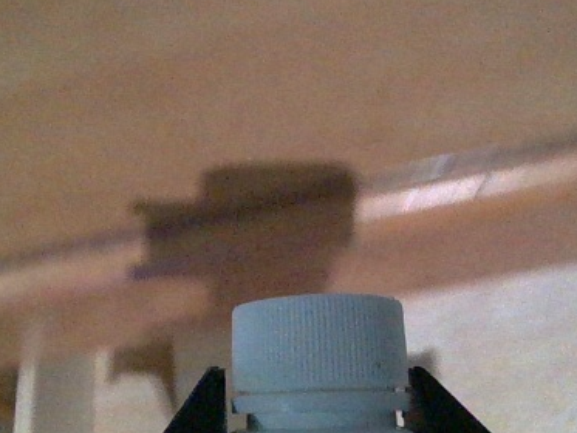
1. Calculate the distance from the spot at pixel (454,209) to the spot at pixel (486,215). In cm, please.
1.1 centimeters.
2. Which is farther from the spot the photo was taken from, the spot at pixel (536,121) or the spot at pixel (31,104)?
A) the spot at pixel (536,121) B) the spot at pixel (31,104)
B)
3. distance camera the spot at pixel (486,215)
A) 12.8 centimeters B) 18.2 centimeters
B)
